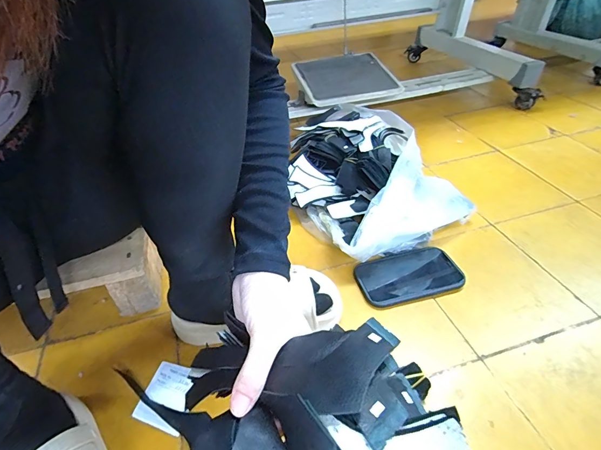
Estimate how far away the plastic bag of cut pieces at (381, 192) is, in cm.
68.8
